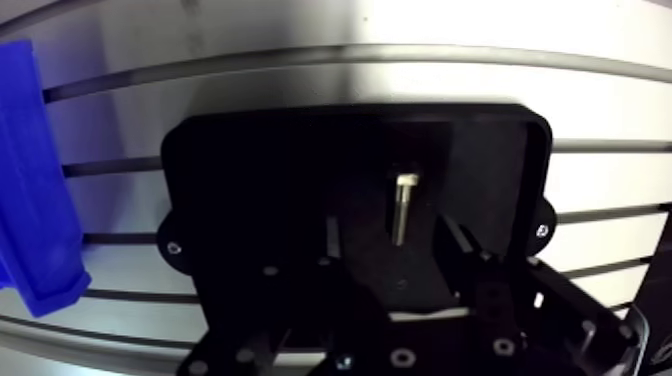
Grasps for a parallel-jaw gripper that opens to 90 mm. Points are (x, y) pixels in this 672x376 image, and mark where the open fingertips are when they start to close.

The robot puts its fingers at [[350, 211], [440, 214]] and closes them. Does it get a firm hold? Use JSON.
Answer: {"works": true}

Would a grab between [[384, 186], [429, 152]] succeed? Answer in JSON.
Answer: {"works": false, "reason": "slips"}

